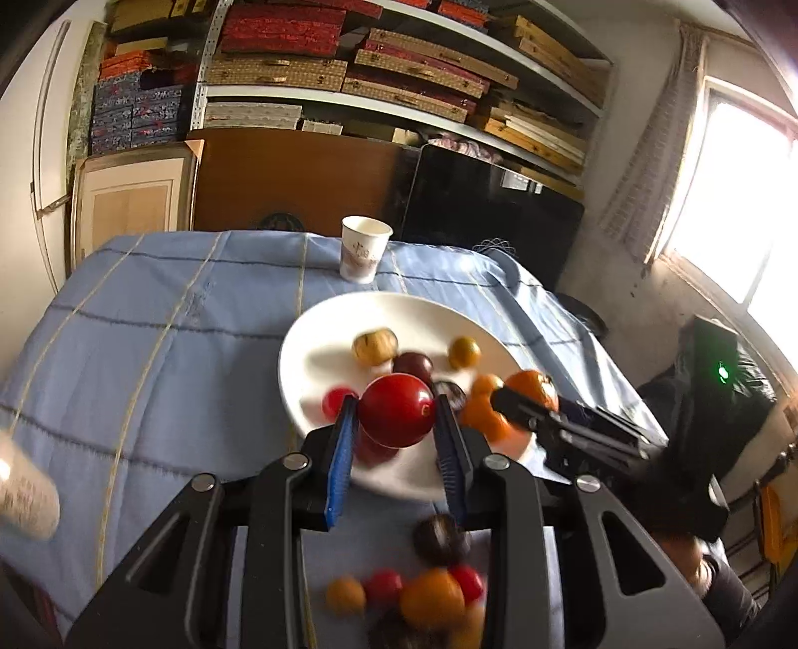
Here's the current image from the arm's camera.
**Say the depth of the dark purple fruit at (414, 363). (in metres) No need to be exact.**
Close to 0.29 m.

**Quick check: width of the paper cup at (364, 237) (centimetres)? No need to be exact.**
I'd say 6 cm.

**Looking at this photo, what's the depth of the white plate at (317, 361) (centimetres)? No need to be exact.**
About 30 cm from the camera.

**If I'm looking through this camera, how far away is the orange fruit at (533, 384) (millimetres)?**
About 188 mm from the camera.

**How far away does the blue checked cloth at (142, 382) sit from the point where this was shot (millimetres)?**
Its depth is about 218 mm.

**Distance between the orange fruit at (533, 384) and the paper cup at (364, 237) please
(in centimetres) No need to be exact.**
They're about 30 cm apart.

